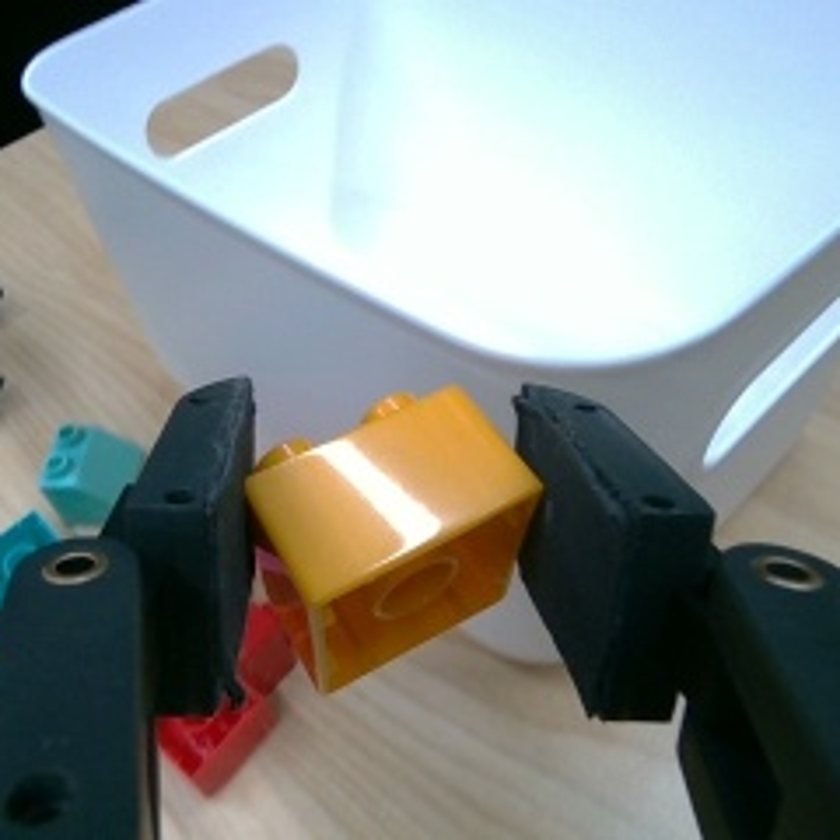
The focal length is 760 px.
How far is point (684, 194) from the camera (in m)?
0.28
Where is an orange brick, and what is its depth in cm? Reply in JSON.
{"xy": [390, 526], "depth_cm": 8.9}
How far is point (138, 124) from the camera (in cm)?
31.4
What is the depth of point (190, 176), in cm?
34.1
